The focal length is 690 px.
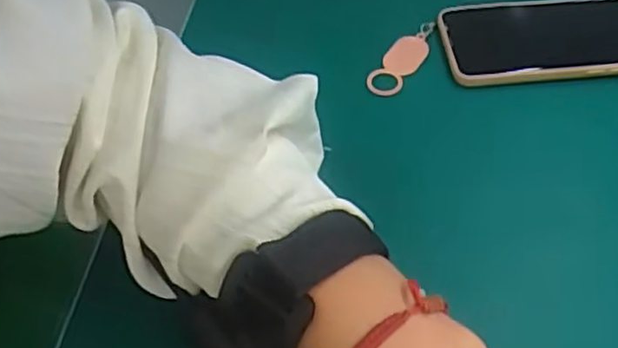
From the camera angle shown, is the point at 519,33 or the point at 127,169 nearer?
the point at 127,169

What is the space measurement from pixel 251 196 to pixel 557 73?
262mm

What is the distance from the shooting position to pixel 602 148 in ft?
1.32

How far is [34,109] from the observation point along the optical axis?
0.25 m

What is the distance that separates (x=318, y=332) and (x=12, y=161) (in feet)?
0.41

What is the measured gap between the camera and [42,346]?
559 millimetres

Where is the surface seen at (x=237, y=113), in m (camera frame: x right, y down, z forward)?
(-0.027, -0.024, 0.270)

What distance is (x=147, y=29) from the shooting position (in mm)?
296

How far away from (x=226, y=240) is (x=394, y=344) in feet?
0.23

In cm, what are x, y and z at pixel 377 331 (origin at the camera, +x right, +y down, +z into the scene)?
(2.3, 5.2, 22.8)

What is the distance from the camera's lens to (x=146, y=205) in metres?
0.28

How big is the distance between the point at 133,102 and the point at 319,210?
0.283 ft

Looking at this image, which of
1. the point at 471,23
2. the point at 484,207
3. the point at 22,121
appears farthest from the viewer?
the point at 471,23

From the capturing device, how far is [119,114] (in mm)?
277

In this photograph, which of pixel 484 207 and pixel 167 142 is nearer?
pixel 167 142

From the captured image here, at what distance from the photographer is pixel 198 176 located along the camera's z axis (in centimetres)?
26.1

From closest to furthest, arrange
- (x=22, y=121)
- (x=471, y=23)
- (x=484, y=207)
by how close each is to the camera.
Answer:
(x=22, y=121) < (x=484, y=207) < (x=471, y=23)

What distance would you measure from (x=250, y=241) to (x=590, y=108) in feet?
0.90

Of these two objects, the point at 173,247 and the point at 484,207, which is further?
the point at 484,207

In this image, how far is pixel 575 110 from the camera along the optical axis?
42.3 centimetres

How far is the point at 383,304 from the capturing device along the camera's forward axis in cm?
23.8

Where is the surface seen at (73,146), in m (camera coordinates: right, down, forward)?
(-0.089, -0.011, 0.278)

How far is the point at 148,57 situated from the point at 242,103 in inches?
1.74
